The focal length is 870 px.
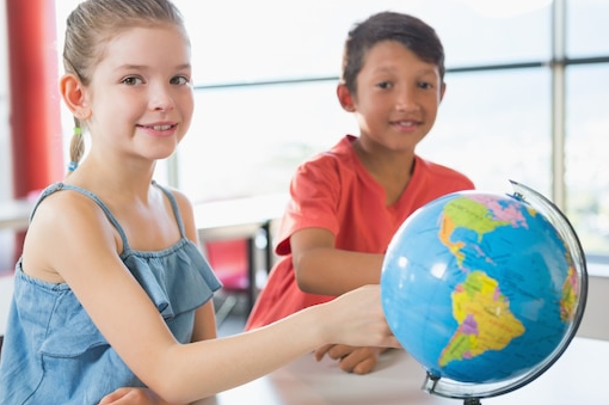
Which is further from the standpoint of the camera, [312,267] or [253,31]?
[253,31]

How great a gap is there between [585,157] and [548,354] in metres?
3.18

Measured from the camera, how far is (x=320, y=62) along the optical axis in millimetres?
5379

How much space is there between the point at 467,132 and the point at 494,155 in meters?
0.21

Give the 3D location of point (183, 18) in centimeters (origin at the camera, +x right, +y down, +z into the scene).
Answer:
(-23, -34, 162)

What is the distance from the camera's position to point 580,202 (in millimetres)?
4162

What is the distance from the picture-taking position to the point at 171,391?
132 cm

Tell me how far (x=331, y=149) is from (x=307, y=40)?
3.35 meters

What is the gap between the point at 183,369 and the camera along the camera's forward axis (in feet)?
4.32

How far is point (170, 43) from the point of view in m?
1.53

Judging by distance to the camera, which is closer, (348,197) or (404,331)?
(404,331)

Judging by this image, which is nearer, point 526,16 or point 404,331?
point 404,331

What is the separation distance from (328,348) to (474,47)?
3.09 metres

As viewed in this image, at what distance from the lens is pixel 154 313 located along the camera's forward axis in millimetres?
1352

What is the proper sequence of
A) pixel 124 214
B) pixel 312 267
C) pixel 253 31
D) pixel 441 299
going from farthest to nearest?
1. pixel 253 31
2. pixel 312 267
3. pixel 124 214
4. pixel 441 299

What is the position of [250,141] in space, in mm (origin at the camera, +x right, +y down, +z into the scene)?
(-373, -418, 5978)

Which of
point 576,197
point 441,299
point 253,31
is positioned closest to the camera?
point 441,299

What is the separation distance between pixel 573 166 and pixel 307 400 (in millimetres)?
2984

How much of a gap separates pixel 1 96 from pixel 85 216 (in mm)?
5933

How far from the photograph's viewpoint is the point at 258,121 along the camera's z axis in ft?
19.2

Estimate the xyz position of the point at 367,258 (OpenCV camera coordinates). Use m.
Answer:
(0.13, 0.12, 1.82)

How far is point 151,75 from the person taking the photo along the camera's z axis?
4.96 ft

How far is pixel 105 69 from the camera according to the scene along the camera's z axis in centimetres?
152
